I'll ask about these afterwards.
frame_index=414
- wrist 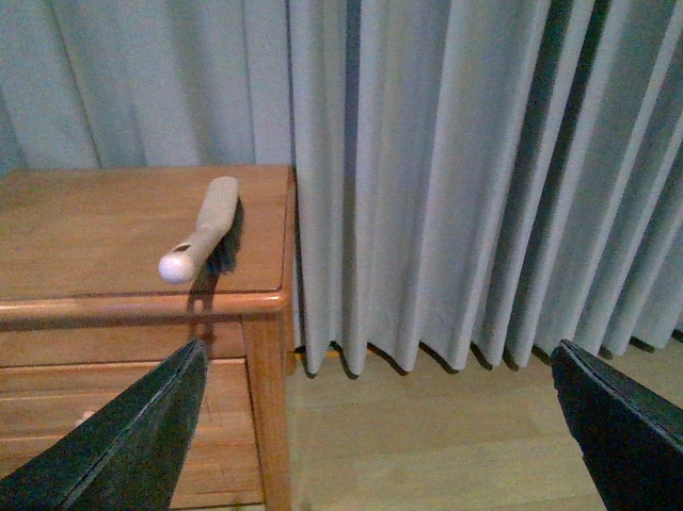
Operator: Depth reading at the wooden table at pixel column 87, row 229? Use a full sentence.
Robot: The wooden table at pixel column 87, row 229 has a depth from the camera of 0.541 meters.
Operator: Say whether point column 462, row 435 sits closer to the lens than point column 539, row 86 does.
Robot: No
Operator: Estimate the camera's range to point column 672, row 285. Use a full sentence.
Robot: From the viewpoint of this photo, point column 672, row 285 is 0.990 meters away.
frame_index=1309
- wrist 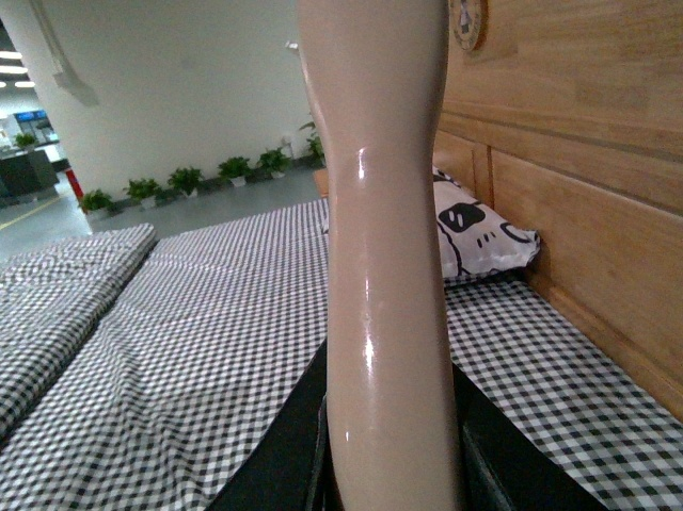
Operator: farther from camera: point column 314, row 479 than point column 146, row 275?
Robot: No
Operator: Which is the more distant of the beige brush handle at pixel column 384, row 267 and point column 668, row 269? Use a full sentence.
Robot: Given the beige brush handle at pixel column 384, row 267 and point column 668, row 269, the farther one from the lens is point column 668, row 269.
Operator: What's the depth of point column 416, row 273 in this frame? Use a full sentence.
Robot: The range from the camera to point column 416, row 273 is 0.083 meters.
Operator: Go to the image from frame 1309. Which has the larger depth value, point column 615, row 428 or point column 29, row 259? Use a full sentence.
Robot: When point column 615, row 428 and point column 29, row 259 are compared by camera distance, the farther is point column 29, row 259.
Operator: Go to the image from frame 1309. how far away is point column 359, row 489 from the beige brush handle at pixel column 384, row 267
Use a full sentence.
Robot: The estimated distance from point column 359, row 489 to the beige brush handle at pixel column 384, row 267 is 0.039 meters.
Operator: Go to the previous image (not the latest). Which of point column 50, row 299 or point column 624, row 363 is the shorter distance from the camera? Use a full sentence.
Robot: Depth-wise, of point column 50, row 299 and point column 624, row 363, the nearer is point column 50, row 299.
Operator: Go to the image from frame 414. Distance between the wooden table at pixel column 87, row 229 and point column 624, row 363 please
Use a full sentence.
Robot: Between the wooden table at pixel column 87, row 229 and point column 624, row 363, the distance is 1.188 meters.
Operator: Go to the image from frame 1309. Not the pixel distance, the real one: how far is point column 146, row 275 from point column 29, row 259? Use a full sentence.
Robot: The real-world distance between point column 146, row 275 and point column 29, row 259 is approximately 0.419 meters.
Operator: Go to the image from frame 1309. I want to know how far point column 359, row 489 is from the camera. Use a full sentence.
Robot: The distance between the lens and point column 359, row 489 is 0.069 meters.
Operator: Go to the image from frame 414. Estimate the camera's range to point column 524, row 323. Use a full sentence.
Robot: Point column 524, row 323 is at a depth of 0.960 meters.
